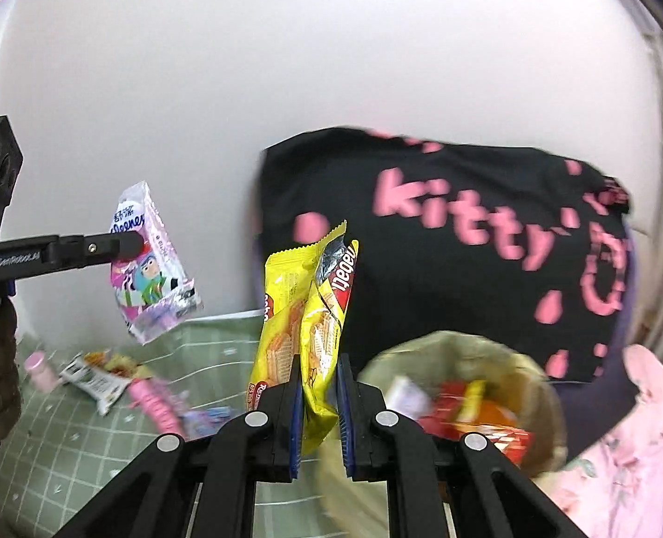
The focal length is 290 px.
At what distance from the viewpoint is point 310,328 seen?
4.38 inches

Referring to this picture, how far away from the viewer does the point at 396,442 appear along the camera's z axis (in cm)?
6.3

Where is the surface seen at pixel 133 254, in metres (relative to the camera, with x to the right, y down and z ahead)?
(-0.129, -0.012, 0.156)

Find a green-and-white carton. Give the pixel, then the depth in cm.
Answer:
(91, 375), 33.0 cm

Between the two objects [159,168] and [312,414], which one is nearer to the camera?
[312,414]

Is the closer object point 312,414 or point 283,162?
point 312,414

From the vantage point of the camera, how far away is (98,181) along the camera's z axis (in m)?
0.313

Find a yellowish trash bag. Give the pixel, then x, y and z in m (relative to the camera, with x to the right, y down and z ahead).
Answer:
[547, 398], at (0.220, 0.123, 0.206)

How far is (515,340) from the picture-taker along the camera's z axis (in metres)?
0.396

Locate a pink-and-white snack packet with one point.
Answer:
[151, 269]

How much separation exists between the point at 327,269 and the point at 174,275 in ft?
0.338

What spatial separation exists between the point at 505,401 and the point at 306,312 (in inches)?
10.90

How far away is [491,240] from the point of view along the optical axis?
34.0cm

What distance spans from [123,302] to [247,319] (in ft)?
0.818

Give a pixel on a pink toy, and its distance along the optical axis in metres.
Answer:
(151,398), 0.323 metres

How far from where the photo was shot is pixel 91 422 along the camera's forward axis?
275mm

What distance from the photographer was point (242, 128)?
0.343 meters

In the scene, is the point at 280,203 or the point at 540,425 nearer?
the point at 540,425

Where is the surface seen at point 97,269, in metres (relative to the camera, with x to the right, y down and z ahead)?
(-0.389, -0.010, 0.363)

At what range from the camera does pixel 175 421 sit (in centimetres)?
30.0

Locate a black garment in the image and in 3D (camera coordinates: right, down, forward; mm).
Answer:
(459, 269), at (159, -2, 334)

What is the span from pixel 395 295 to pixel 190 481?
29.5 cm

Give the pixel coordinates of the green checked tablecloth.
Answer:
[86, 445]
